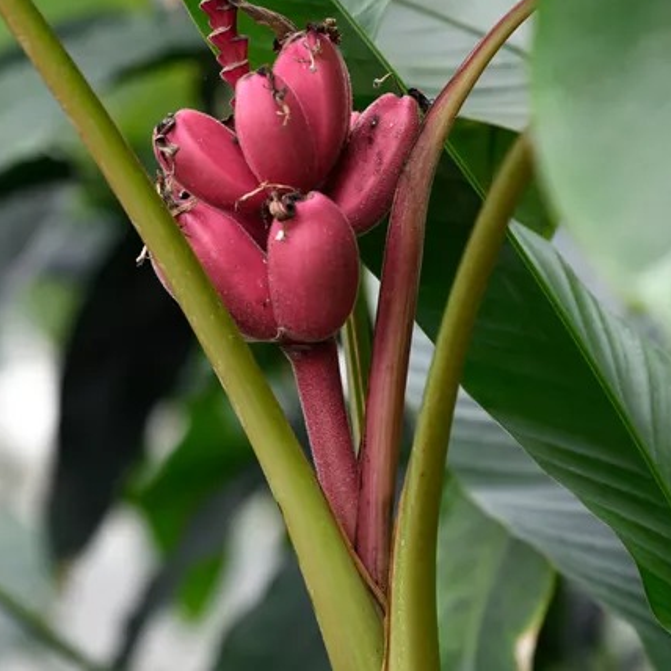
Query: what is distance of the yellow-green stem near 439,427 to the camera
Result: 74.0 cm
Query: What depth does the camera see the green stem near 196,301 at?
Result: 75.9 cm
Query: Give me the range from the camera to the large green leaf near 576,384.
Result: 90.0 cm
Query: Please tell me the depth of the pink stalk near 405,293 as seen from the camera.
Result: 77.2 cm
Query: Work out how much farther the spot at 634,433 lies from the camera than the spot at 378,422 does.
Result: 12.0 cm
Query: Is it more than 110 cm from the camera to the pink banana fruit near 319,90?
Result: no
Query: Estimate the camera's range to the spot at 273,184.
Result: 80.0 cm
